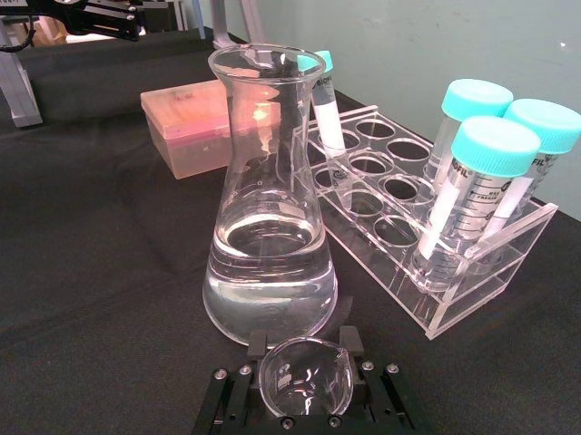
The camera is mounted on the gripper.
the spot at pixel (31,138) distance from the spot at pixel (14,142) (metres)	0.016
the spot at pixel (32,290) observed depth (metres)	0.236
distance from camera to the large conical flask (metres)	0.171
